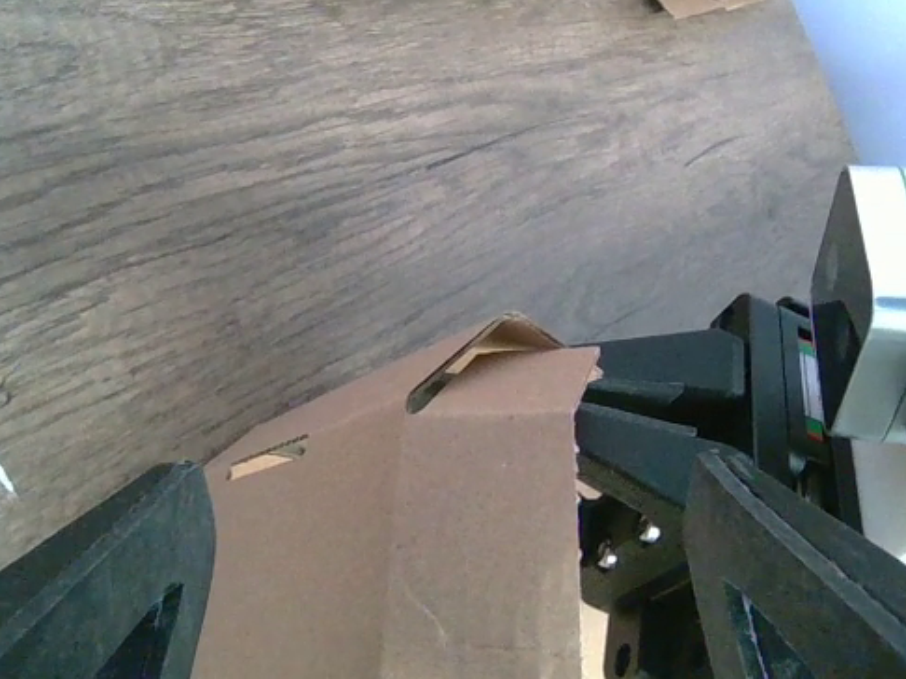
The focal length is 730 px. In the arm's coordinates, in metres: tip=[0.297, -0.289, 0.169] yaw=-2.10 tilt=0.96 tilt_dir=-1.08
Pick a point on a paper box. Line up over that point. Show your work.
Paper box: pixel (394, 515)
Spot straight below the gripper: (131, 497)
Offset right in the picture ≈ 0.014 m
Offset up in the picture ≈ -0.002 m
Picture right, in the arm's axes = (cos(yaw), sin(yaw)) = (cos(-2.10), sin(-2.10)) = (-0.505, -0.863)
Picture up, in the arm's axes = (-sin(yaw), cos(yaw)) = (0.863, -0.505)
Move = offset right × picture right + offset up × picture up = 0.014 × (-0.505, -0.863) + (-0.002) × (0.863, -0.505) = (-0.009, -0.011) m
Target = tip + move = (0.297, -0.289) + (-0.009, -0.011) = (0.288, -0.300) m
Length of the move = √((-0.009)² + (-0.011)²) = 0.014 m
Lined up before the move (within 0.02 m)? 0.014 < 0.02, so yes
